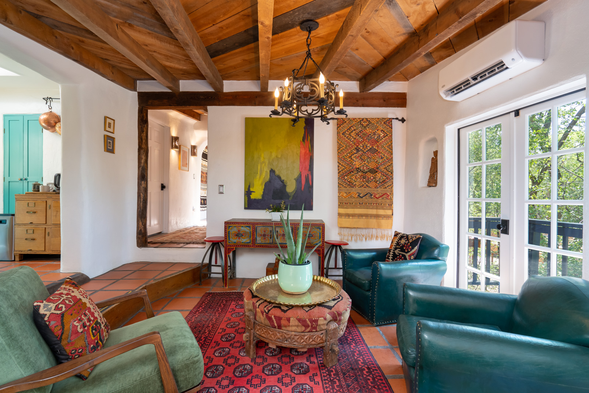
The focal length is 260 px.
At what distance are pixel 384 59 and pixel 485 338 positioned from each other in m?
3.09

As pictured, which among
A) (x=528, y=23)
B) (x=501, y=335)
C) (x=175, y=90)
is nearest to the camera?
(x=501, y=335)

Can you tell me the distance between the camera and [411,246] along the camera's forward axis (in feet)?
8.75

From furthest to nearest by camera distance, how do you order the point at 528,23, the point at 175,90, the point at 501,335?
the point at 175,90, the point at 528,23, the point at 501,335

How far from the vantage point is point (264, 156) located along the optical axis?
380 centimetres

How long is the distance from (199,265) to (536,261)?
3664mm

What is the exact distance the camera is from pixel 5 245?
3625mm

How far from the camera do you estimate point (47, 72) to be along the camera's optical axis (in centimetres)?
276

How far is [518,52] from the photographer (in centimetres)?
190

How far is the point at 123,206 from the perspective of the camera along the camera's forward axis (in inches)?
145

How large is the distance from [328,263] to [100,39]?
3640 millimetres

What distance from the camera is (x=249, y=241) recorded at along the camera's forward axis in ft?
11.1

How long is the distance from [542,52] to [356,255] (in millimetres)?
2267

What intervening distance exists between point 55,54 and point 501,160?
457 centimetres

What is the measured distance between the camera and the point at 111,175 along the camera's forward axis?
346 cm

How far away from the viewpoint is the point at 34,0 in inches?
85.0

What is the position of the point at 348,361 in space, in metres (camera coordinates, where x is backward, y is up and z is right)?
(-1.86, -1.18, 0.39)

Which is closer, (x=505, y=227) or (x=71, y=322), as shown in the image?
(x=71, y=322)

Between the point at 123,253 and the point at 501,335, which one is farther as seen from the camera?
the point at 123,253

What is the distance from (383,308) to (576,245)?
4.77 ft

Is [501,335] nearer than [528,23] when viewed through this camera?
Yes

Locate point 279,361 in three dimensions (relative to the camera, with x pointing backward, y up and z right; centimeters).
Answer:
(-186, -118, -11)

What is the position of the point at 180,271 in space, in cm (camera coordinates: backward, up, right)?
(-337, -97, -148)
